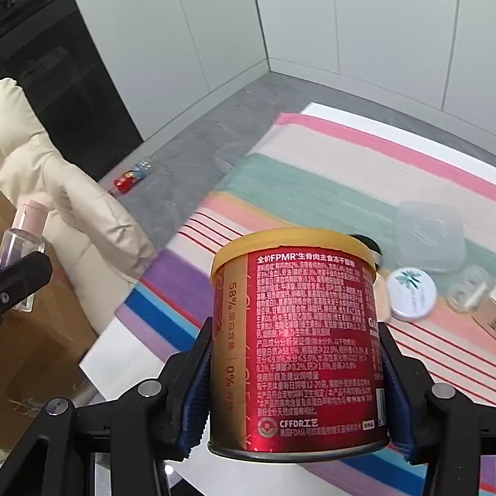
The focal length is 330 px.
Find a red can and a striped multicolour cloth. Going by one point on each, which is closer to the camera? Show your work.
Red can: at (298, 390), depth ≈ 7.2 cm
Striped multicolour cloth: at (316, 171), depth ≈ 43.8 cm
Compare the depths: 7.2 < 43.8
Closer to the camera: red can
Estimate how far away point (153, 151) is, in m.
1.259
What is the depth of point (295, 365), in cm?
7.5
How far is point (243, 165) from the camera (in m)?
0.467
